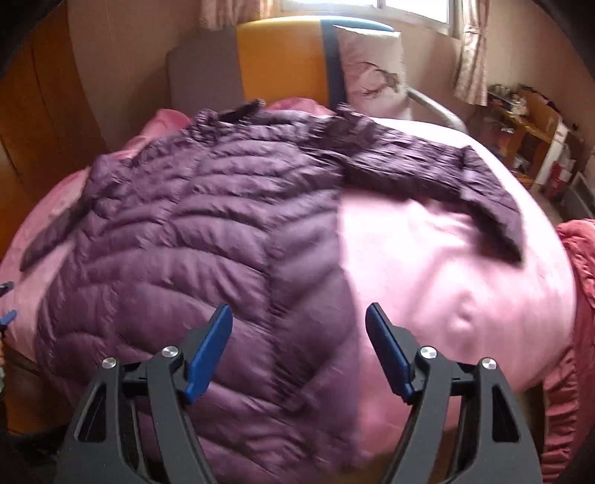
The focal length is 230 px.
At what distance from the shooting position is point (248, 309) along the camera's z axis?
168 mm

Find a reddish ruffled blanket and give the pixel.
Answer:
(580, 298)

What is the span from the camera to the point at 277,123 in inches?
14.92

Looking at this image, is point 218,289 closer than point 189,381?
No

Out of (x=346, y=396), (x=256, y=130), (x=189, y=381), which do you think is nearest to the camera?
(x=189, y=381)

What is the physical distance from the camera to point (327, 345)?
0.488 feet

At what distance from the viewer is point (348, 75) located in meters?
0.77

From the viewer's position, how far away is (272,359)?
0.15m

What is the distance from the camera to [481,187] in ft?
0.64

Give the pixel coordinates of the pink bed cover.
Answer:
[439, 268]

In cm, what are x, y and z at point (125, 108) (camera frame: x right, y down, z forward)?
(-113.5, -93.4, 96.6)

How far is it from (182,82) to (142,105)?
0.49m

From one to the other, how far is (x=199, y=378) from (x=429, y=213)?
0.27 meters

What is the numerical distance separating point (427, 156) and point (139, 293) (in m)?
0.40

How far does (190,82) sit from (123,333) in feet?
3.69

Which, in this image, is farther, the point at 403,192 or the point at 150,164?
the point at 150,164

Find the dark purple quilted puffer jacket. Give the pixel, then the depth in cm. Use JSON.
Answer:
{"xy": [193, 238], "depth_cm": 21.6}

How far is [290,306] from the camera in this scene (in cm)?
17.4

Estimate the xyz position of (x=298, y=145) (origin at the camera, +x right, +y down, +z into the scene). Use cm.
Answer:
(0.2, -16.6, 33.5)

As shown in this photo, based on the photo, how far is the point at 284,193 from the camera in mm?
253
